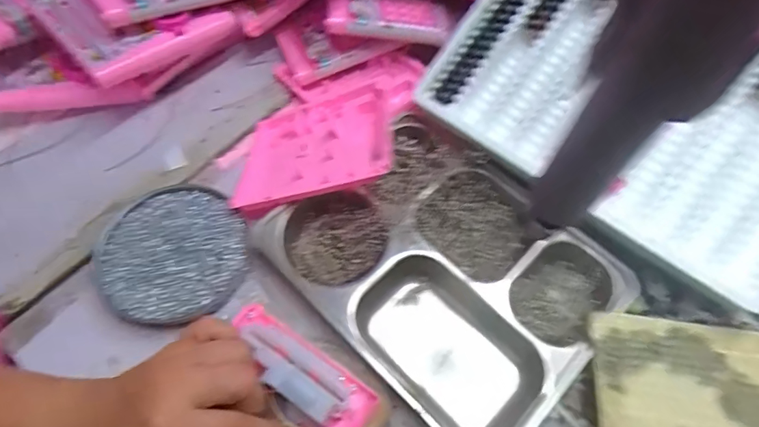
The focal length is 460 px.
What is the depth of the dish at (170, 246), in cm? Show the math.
Opposite edges: (92, 254), (248, 254)
Physical size: about 14.5 cm
Size in pixels = 248 - 92 = 156 px
Distance = focal length * physical size / size in pixels = 460 * 14.5 / 156 = 42.8 cm
